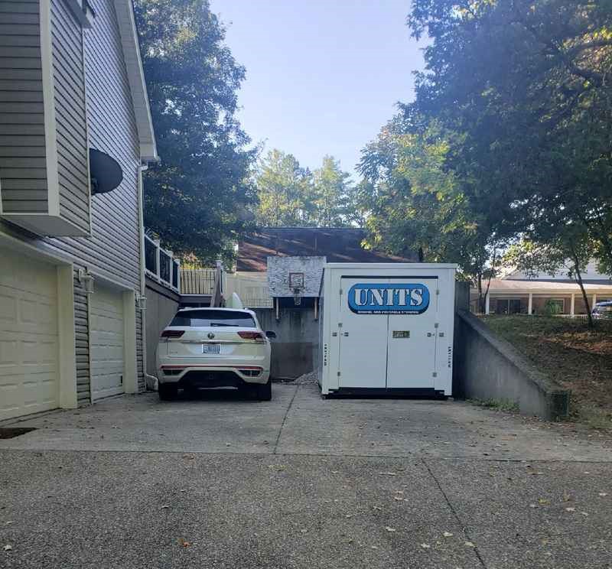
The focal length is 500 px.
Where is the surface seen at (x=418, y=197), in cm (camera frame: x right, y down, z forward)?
(459, -356, 2064)

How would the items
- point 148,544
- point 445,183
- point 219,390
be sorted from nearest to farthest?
point 148,544 < point 219,390 < point 445,183

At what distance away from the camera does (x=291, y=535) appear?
298 centimetres

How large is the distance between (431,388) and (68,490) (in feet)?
22.4

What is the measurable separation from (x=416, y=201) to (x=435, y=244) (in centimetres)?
282

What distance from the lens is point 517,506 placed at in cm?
345

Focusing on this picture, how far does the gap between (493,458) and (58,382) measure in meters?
5.97

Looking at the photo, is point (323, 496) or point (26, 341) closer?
point (323, 496)

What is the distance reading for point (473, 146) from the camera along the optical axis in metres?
8.41

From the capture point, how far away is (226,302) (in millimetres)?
18812

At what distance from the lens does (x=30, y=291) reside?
6.77 metres

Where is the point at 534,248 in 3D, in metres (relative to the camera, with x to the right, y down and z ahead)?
(6.96, -1.11, 15.35)

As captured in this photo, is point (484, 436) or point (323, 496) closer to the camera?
point (323, 496)

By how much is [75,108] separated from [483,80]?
20.3 feet

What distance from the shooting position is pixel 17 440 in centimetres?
494

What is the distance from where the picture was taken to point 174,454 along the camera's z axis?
454 cm

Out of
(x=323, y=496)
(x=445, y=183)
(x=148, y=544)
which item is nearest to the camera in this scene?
(x=148, y=544)

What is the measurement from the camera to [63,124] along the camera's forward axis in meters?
6.33

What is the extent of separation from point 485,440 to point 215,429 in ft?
9.76

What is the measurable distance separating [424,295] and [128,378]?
20.5ft

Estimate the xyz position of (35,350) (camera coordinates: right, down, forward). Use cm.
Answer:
(-365, 89, 680)

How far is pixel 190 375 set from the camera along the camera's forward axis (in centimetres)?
809

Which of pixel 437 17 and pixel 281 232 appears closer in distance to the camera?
pixel 437 17
